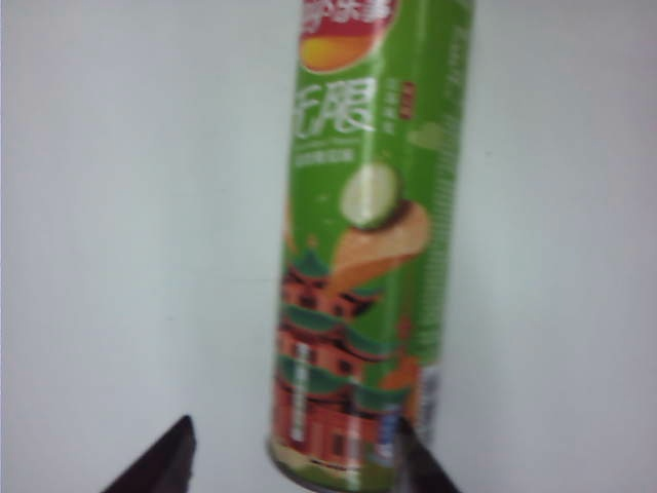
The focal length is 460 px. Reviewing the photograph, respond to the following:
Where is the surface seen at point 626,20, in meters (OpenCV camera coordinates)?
(0.131, -0.103, 0.211)

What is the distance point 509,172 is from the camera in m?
0.220

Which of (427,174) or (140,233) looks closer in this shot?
(427,174)

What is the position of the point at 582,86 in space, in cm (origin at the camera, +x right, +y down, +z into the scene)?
(11.2, -7.4, 21.4)

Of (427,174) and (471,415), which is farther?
(471,415)

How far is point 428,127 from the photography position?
16.3 centimetres

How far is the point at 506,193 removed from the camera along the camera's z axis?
0.725 ft

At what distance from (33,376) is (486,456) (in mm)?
248

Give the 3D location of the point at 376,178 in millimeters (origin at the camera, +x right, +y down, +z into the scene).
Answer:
(13, -24, 160)

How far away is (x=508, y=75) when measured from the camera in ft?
0.719

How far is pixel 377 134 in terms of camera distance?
159 mm

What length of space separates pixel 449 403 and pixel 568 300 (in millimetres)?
75

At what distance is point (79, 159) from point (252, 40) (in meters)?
0.114

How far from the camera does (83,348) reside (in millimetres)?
259

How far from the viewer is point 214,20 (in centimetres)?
24.0

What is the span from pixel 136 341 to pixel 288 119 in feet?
0.474

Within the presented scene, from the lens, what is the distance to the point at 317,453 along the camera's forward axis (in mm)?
169

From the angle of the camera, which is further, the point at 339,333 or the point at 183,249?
the point at 183,249

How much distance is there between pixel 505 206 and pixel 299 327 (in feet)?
0.382

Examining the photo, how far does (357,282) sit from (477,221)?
0.089 metres

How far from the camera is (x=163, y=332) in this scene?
0.824 ft
